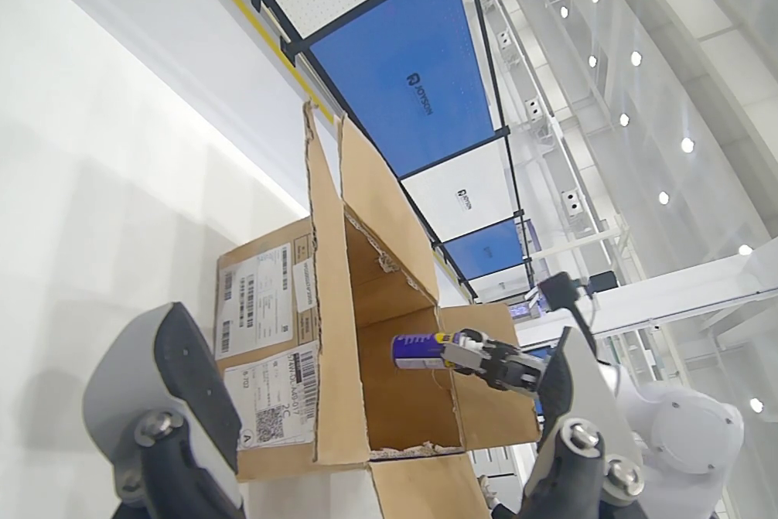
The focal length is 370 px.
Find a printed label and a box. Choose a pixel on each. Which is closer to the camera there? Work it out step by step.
Printed label: at (274, 393), depth ≈ 31.7 cm
Box: at (356, 240), depth ≈ 41.8 cm
Comparison: 31.7 < 41.8
Answer: printed label
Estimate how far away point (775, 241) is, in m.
3.660
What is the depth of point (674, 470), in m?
0.342
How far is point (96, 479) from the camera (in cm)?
24.9
